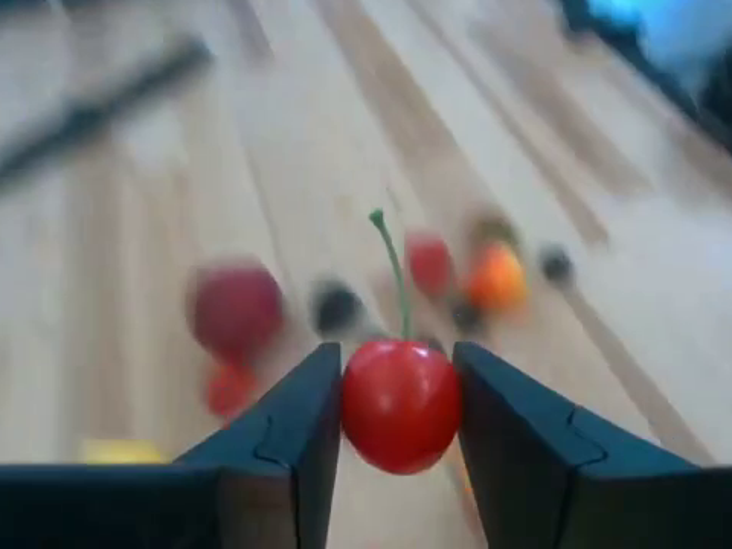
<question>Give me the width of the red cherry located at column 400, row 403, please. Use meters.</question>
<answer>Roughly 0.021 m.</answer>
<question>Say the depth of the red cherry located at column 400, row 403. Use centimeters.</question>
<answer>Maybe 8.5 cm.</answer>
